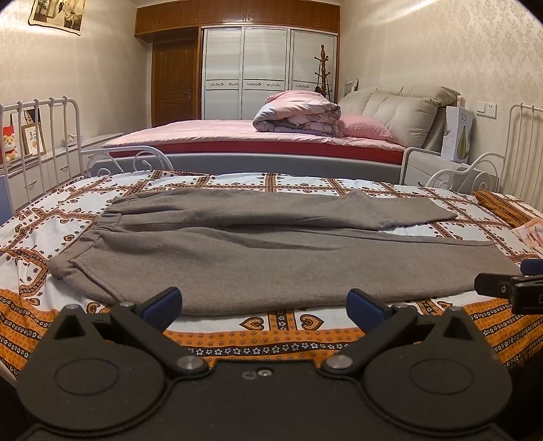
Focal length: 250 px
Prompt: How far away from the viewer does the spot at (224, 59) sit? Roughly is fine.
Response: I'd say 334 cm.

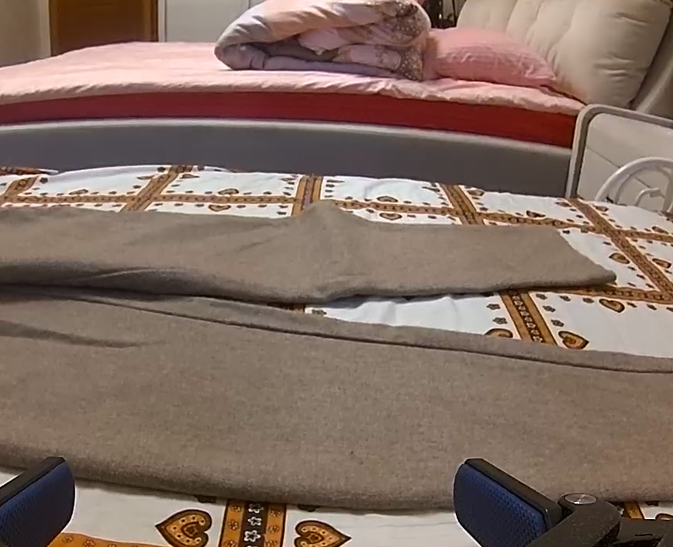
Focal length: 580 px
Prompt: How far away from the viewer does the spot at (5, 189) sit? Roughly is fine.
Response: I'd say 71 cm.

